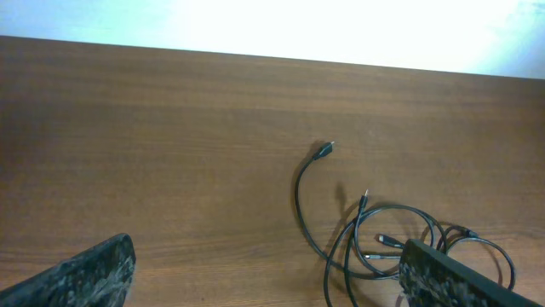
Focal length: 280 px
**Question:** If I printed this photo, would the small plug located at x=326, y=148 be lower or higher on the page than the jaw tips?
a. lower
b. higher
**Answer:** b.

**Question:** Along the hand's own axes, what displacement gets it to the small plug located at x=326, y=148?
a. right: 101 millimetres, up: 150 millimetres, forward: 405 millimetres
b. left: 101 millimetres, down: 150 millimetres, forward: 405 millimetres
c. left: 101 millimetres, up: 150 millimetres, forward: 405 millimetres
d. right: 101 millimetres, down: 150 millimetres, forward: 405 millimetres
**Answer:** d.

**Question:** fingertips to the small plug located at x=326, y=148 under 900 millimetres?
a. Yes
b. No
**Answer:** a.

